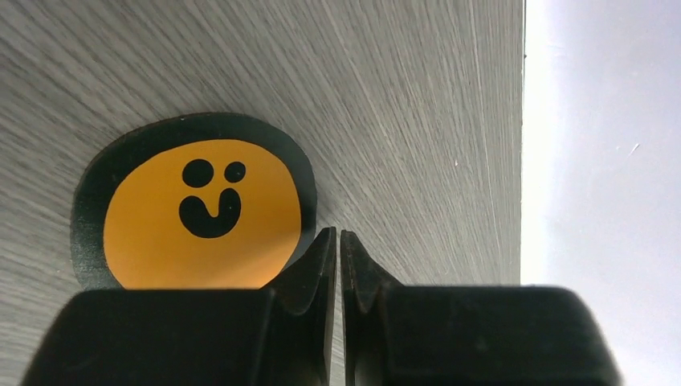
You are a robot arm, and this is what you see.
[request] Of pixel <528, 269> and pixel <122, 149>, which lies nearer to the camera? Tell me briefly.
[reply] Pixel <122, 149>, it seems.
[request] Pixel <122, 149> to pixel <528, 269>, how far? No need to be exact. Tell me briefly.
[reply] Close to 50 cm.
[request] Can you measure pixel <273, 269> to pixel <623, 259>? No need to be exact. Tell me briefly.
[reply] 35 cm or so.
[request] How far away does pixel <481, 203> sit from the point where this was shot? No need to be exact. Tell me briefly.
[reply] 27 cm from the camera.
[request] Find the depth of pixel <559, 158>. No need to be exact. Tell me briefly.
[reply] The depth is 29 cm.
